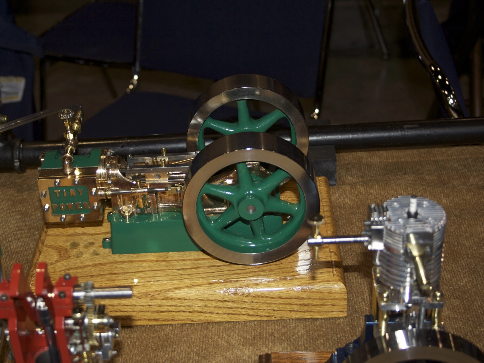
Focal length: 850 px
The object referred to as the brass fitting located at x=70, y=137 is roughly 93 millimeters long.
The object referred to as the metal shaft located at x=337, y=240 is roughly 74 millimeters long.
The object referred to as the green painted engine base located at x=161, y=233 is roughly 260 millimeters long.
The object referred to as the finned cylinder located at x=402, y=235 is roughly 103 millimeters long.
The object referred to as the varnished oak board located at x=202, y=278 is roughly 443 millimeters long.
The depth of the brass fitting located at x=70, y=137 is 1254 millimeters.
